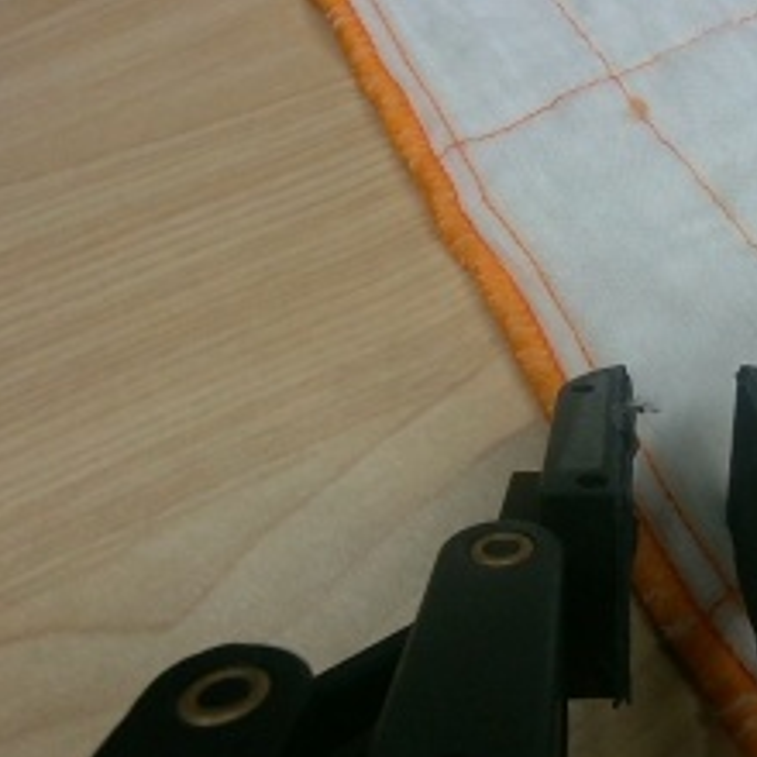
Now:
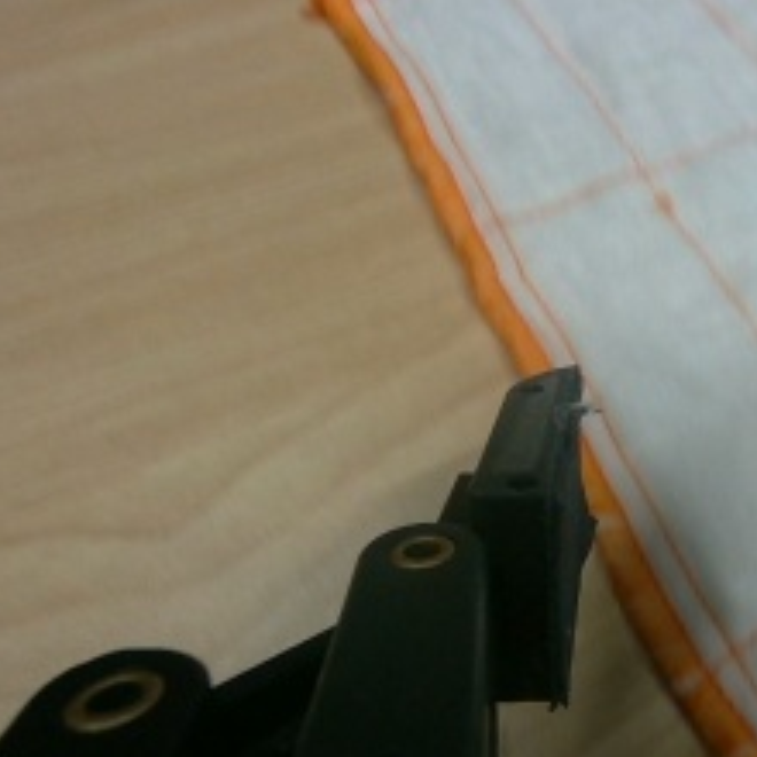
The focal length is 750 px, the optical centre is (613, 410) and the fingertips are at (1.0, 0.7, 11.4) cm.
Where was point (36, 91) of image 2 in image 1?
[6, 104]
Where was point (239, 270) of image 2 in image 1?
[231, 296]
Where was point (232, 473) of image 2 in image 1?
[235, 547]
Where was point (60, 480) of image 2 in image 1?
[45, 565]
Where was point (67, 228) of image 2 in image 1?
[42, 262]
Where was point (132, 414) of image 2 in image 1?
[121, 481]
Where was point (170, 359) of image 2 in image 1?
[160, 411]
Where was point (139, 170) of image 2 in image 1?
[118, 187]
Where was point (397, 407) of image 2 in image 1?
[417, 453]
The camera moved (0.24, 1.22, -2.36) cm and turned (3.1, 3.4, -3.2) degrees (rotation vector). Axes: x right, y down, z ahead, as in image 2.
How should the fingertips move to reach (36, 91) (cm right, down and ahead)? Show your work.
Same point in image 1: (6, 104)
Lens distortion: small
Without the rotation = (6, 104) rotated by (-3.1, -3.4, 3.2) degrees = (-39, 101)
Disparity in x = -39 - 36 = -75 px
Pixels from centre = -39 - 613 = -652 px
Depth = (focal length * move right - pixels from centre * move ahead) / disparity = (750 * 0.24 - (-652) * (-2.36)) / (-75) = (180 - 1538.72) / (-75) = -1358.72 / (-75) = 18.1 cm
Right of the camera ≈ -14.1 cm
Down from the camera ≈ -7.8 cm
From the fingertips = (right, down, depth) - fingertips = (-14.1, -7.8, 18.1) - (1.0, 0.7, 11.4) = (-15.1, -8.5, 6.7) cm
Would the fingertips close on that exact spot? no
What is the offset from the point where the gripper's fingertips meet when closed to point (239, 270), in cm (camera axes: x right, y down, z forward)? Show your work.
Same point in image 1: (231, 296)
Lens distortion: small
Without the rotation = (231, 296) rotated by (-3.1, -3.4, 3.2) degrees = (182, 311)
Disparity in x = 182 - 239 = -57 px
Pixels from centre = 182 - 613 = -431 px
Depth = (focal length * move right - pixels from centre * move ahead) / disparity = (750 * 0.24 - (-431) * (-2.36)) / (-57) = (180 - 1017.16) / (-57) = -837.16 / (-57) = 14.7 cm
Right of the camera = (x - centre x) * depth / focal length = (239 - 613) * 14.7 / 750 = -7.3 cm
Down from the camera = (y - centre y) * depth / focal length = (270 - 410) * 14.7 / 750 = -2.7 cm
From the fingertips = (right, down, depth) - fingertips = (-7.3, -2.7, 14.7) - (1.0, 0.7, 11.4) = (-8.3, -3.4, 3.3) cm
Would the fingertips close on that exact spot? no
